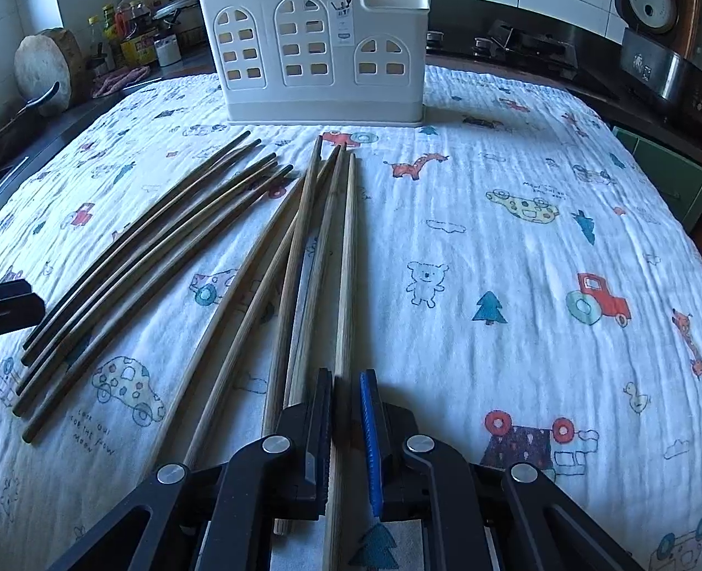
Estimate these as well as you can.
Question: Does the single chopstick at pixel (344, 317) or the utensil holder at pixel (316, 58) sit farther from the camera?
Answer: the utensil holder

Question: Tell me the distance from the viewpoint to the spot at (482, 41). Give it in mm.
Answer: approx. 554 millimetres

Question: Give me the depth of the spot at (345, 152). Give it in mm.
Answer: approx. 234 millimetres

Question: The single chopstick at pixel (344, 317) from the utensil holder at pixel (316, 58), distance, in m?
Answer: approx. 0.218 metres

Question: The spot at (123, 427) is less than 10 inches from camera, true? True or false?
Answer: true

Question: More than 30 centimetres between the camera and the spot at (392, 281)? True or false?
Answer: false

